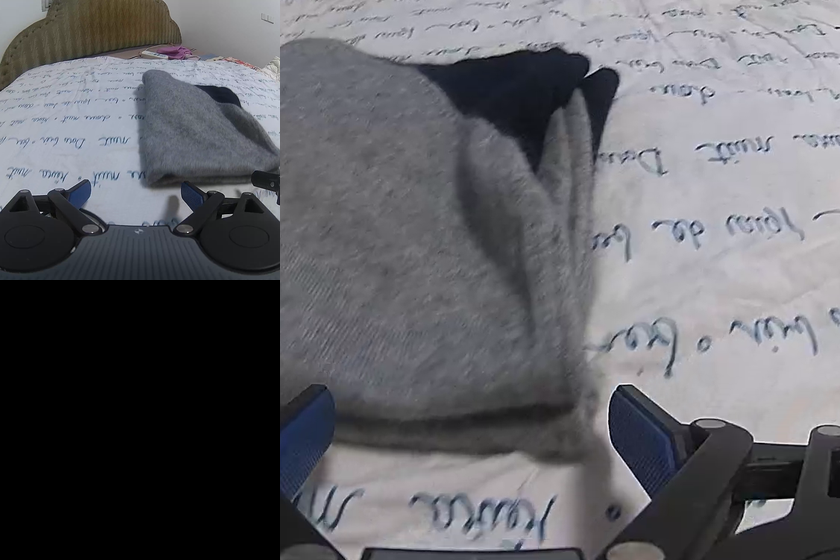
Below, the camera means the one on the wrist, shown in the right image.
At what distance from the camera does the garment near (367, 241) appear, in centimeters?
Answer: about 21.4 centimeters
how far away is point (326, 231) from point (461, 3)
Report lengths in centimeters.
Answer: about 43.2 centimeters
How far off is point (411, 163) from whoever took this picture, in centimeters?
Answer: about 24.7 centimeters
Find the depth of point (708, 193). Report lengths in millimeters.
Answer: about 272 millimeters
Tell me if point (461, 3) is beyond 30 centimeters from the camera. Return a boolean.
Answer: true
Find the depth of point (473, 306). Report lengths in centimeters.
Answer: about 19.2 centimeters
